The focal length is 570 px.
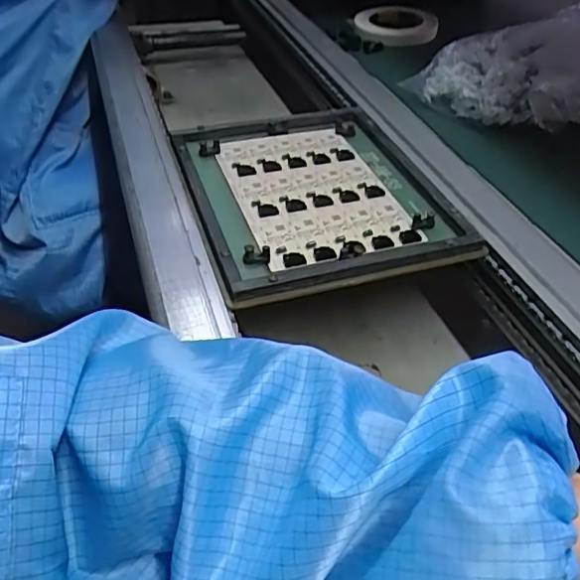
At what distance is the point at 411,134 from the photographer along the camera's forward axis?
54.1 cm

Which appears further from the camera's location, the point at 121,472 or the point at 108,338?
the point at 108,338

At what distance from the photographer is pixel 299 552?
194 millimetres

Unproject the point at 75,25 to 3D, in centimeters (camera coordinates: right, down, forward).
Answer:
(-29.8, -36.8, 79.4)

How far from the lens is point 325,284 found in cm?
41.3

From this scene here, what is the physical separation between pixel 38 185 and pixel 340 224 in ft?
1.686

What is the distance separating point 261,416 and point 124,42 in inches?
30.33

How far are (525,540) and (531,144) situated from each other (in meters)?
0.482

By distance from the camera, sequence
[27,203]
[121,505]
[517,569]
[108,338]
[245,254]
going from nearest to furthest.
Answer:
[517,569]
[121,505]
[108,338]
[245,254]
[27,203]

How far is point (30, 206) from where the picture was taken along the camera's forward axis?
0.781 m

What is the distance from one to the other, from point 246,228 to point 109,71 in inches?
15.48

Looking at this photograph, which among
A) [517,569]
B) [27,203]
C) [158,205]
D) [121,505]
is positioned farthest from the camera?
[27,203]

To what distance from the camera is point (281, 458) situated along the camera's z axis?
0.734 feet

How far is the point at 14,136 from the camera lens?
2.586ft

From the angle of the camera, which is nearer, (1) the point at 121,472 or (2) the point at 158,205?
(1) the point at 121,472

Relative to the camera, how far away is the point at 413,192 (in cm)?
49.9

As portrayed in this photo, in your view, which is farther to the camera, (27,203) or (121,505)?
(27,203)

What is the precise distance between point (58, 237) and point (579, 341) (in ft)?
2.154

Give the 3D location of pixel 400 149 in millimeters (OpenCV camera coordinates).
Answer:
(106, -134, 545)

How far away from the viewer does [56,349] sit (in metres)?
0.235

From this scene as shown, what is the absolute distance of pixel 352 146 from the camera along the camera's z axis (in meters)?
0.560

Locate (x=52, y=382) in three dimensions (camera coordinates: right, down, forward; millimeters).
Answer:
(-92, 36, 221)

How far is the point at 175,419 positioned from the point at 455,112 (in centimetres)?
50.2
